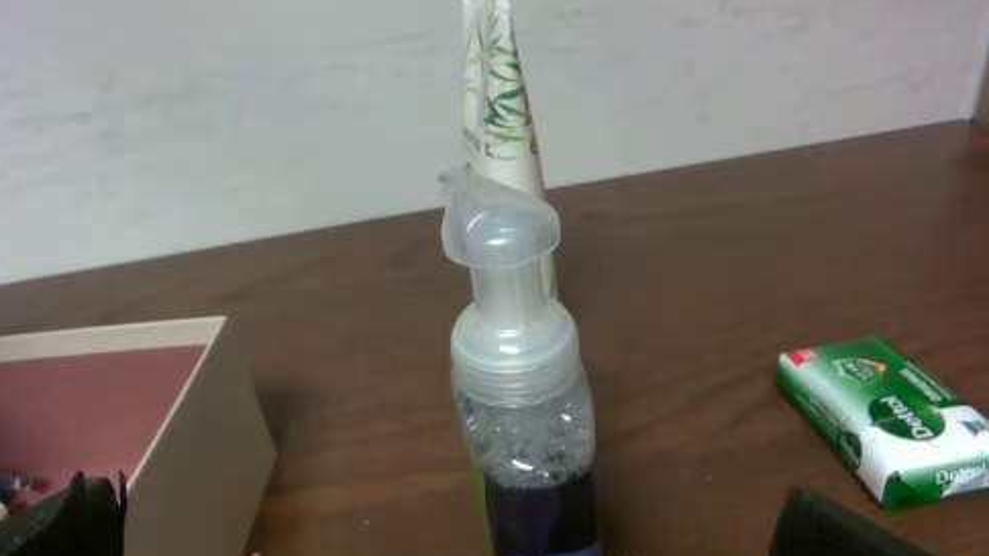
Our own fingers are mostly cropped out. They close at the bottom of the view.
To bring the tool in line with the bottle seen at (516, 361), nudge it right.
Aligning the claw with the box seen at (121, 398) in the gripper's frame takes 175 mm left and 126 mm down.
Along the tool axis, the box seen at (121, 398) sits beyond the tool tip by 226 mm.
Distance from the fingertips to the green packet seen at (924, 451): 269 mm.
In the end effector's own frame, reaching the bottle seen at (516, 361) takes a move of 20 mm right, 27 mm down and 95 mm forward.
